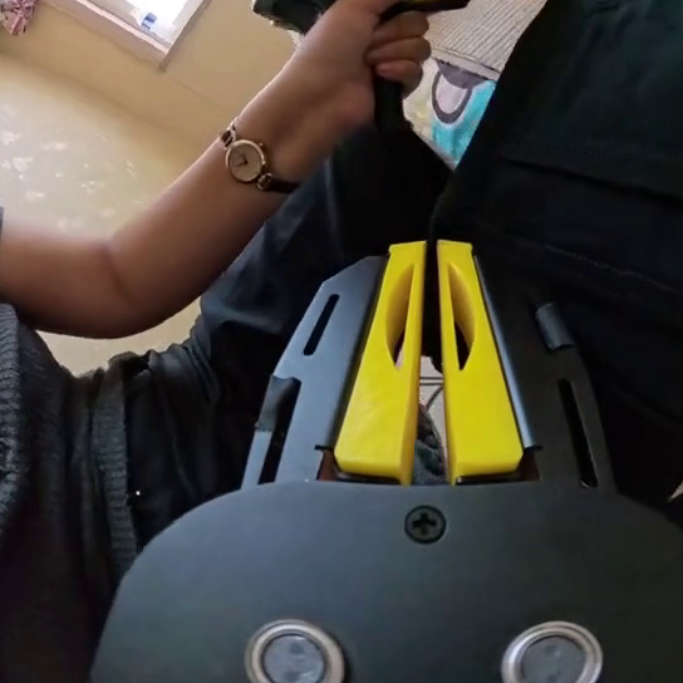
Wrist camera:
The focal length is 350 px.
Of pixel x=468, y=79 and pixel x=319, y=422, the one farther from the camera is pixel x=468, y=79.
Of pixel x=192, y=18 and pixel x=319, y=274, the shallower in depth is pixel x=319, y=274.
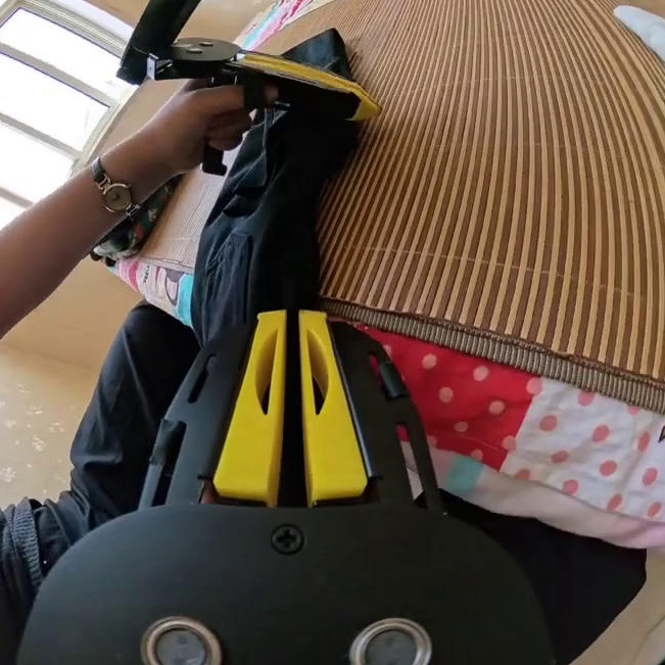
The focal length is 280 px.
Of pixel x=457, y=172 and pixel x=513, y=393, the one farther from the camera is pixel x=457, y=172.
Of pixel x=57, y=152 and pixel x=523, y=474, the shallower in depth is pixel x=523, y=474.
